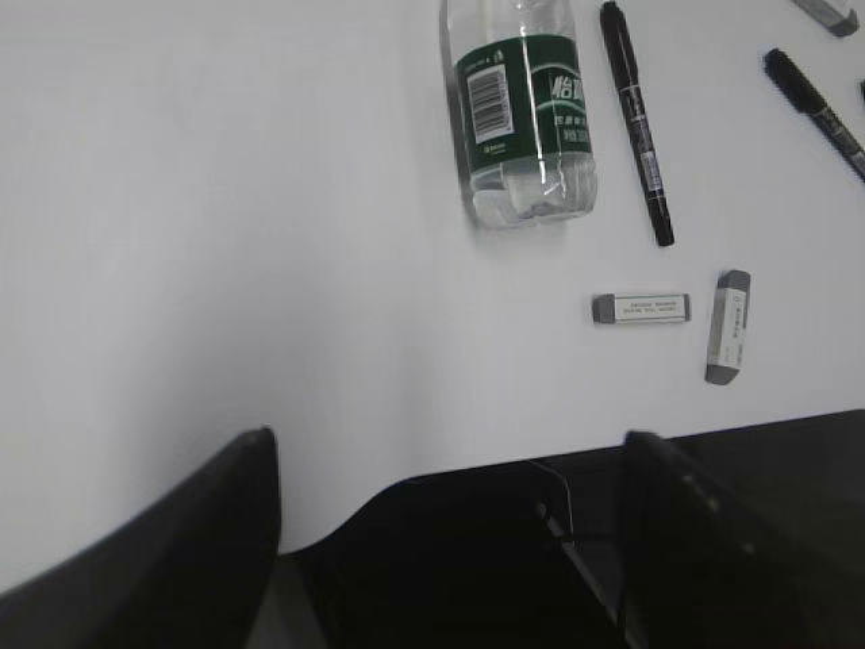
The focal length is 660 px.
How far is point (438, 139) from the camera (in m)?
0.334
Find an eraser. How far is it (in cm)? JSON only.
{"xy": [611, 310], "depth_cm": 35.5}
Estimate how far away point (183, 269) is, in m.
0.290
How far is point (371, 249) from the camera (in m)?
0.319
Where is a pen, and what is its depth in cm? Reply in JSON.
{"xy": [614, 26], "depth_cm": 36.5}
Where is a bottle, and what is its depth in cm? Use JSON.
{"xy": [511, 46], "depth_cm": 29.1}
